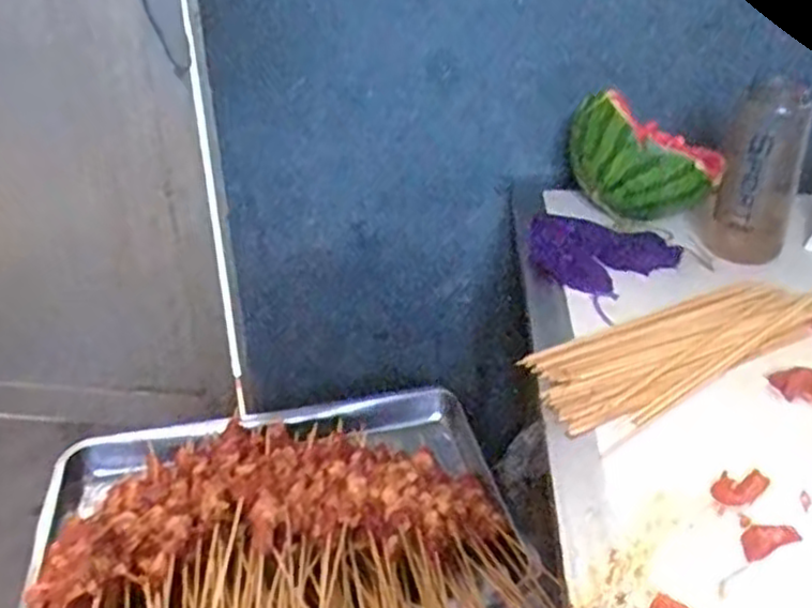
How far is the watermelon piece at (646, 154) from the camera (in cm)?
89.8
